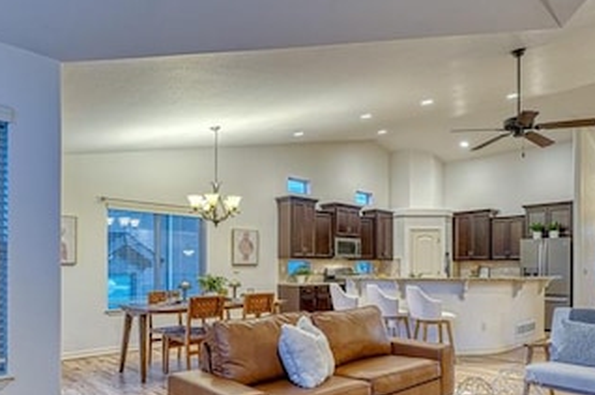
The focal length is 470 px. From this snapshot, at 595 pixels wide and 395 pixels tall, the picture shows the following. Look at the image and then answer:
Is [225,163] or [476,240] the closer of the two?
[225,163]

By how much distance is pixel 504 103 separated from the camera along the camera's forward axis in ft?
21.8

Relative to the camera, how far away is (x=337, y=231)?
29.3ft

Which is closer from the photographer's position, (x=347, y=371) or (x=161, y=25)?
(x=161, y=25)

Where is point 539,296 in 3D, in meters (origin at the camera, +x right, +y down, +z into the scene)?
(3.83, 1.57, 6.88)

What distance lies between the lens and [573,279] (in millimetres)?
7495

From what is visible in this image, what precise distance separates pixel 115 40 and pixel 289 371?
7.42 ft

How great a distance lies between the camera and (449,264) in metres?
9.62

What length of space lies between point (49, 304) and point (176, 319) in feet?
14.8

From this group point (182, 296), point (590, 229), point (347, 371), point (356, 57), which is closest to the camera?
point (347, 371)

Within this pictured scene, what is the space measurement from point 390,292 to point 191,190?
3.53 metres

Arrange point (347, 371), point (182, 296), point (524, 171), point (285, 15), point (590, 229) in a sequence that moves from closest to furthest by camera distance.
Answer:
point (285, 15), point (347, 371), point (182, 296), point (590, 229), point (524, 171)

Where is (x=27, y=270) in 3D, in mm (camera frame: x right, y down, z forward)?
(-1560, 456, 2919)

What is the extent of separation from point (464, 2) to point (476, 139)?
6503mm

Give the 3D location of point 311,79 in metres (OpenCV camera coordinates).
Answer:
(0.18, -1.10, 4.78)

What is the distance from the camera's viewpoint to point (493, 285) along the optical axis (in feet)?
19.8

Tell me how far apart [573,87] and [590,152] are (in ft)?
8.14

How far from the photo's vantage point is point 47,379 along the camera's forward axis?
2.90 m

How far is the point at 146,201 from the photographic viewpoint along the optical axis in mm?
7267

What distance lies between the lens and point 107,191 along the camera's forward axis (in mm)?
6937

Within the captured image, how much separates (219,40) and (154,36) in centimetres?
36

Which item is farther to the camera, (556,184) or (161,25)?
(556,184)

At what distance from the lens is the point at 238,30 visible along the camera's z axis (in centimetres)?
289
